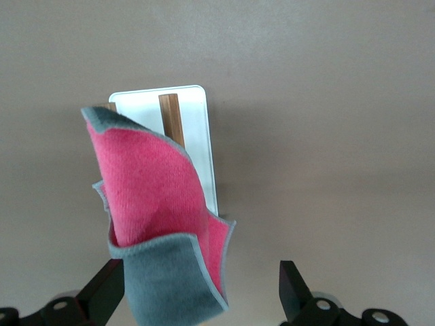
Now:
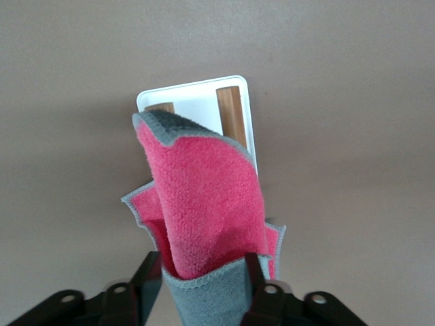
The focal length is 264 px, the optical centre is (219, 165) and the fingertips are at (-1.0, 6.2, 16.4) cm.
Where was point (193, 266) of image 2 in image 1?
[128, 236]
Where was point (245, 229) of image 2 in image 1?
[179, 213]
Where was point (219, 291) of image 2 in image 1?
[149, 260]
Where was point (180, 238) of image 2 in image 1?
[117, 212]
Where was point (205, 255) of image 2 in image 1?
[139, 229]
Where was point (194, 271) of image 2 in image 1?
[129, 240]
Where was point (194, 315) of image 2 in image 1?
[128, 279]
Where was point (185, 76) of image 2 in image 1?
[153, 82]
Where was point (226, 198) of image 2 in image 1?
[162, 184]
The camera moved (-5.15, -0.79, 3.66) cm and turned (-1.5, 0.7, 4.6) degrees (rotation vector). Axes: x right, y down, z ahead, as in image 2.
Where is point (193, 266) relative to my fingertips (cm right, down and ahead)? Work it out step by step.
Match in image 1: (128, 236)
Lens distortion: small
Corrected for the turn = (128, 236) rotated by (1.5, -0.7, -4.6) degrees = (131, 236)
Shift in x = 131 − 193 = -62 px
Pixels from centre = 131 − 219 = -88 px
Depth = (focal length × move right − pixels from centre × move ahead) / shift = (264 × (-5.15) − (-88) × 3.66) / (-62) = (-1359.6 − (-322.08)) / (-62) = -1037.52 / (-62) = 16.7 cm
Right of the camera = (x − centre x) × depth / focal length = (193 − 219) × 16.7 / 264 = -1.6 cm
Down from the camera = (y − centre y) × depth / focal length = (266 − 165) × 16.7 / 264 = 6.4 cm
Offset = (right, down, depth) − fingertips = (-1.6, 6.4, 16.7) − (-1.0, 6.2, 16.4) = (-0.6, 0.2, 0.3) cm
Would the fingertips close on that exact spot? yes
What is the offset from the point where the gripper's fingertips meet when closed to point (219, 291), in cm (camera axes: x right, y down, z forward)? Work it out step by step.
Match in image 1: (149, 260)
Lens distortion: small
Corrected for the turn = (149, 260) rotated by (1.5, -0.7, -4.6) degrees = (154, 258)
Shift in x = 154 − 219 = -65 px
Pixels from centre = 154 − 219 = -65 px
Depth = (focal length × move right − pixels from centre × move ahead) / shift = (264 × (-5.15) − (-65) × 3.66) / (-65) = (-1359.6 − (-237.9)) / (-65) = -1121.7 / (-65) = 17.3 cm
Right of the camera = (x − centre x) × depth / focal length = (219 − 219) × 17.3 / 264 = 0.0 cm
Down from the camera = (y − centre y) × depth / focal length = (291 − 165) × 17.3 / 264 = 8.3 cm
Offset = (right, down, depth) − fingertips = (0.0, 8.3, 17.3) − (-1.0, 6.2, 16.4) = (1.0, 2.1, 0.9) cm
Would the fingertips close on that exact spot? no
